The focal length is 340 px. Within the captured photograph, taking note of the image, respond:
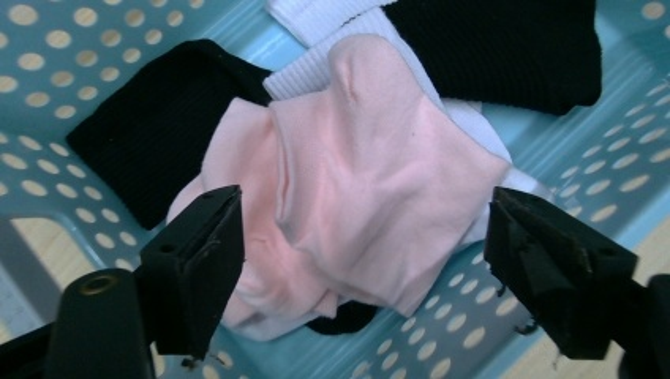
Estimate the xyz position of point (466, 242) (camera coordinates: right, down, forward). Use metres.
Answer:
(0.061, 0.025, 0.160)

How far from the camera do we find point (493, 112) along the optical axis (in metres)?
0.187

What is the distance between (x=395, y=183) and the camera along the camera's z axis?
5.59 inches

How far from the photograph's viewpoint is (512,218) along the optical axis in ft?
0.278

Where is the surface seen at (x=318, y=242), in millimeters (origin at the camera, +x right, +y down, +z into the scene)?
(-7, 21, 139)

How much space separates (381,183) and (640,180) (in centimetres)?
8.8

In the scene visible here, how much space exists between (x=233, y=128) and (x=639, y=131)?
0.571ft

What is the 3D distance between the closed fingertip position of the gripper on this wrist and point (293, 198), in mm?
39

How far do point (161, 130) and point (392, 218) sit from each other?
0.134 metres

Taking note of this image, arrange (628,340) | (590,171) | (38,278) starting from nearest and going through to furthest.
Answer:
1. (628,340)
2. (38,278)
3. (590,171)

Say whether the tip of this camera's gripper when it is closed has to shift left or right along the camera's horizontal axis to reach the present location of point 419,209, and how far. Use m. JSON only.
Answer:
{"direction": "right", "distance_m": 0.026}

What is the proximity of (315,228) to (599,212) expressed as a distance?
10.2cm

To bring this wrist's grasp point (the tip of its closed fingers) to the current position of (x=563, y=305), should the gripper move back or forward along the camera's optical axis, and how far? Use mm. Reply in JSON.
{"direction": "back", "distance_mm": 47}

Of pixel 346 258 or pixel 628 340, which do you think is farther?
pixel 346 258

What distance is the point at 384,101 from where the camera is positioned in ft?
0.440

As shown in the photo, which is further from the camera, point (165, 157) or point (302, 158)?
point (165, 157)

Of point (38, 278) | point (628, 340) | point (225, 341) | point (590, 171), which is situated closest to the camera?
point (628, 340)

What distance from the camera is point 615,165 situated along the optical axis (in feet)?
0.446

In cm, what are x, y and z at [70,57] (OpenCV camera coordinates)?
(-12.2, -6.1, 15.7)

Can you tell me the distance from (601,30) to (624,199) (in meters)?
0.132

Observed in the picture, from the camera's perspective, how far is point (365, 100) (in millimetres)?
133

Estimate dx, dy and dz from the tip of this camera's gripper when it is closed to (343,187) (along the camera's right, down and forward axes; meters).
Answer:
(-0.006, -0.009, 0.027)

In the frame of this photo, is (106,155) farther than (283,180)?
Yes

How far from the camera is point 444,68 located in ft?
0.534

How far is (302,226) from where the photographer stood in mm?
141

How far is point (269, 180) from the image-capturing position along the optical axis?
155mm

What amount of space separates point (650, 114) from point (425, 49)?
0.337ft
